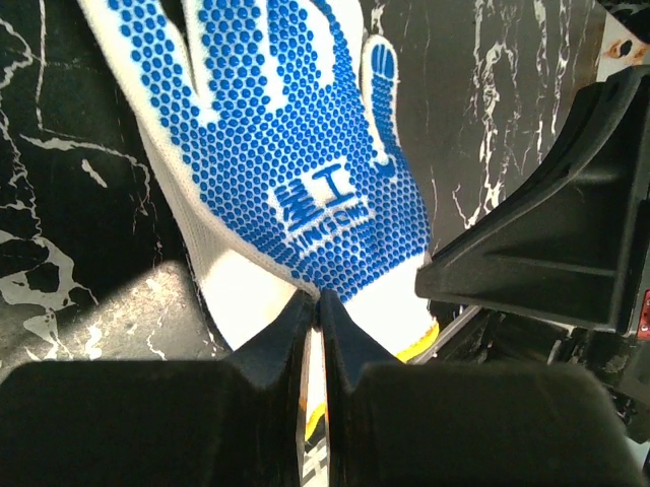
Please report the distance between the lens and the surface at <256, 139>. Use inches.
6.1 inches
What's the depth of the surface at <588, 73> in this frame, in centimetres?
43.0 centimetres
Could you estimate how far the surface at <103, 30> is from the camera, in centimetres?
11.9 centimetres
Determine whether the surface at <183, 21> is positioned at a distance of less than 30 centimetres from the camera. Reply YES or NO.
YES
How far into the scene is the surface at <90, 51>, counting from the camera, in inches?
4.9 inches
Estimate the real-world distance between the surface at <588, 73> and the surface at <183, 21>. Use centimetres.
46.5 centimetres
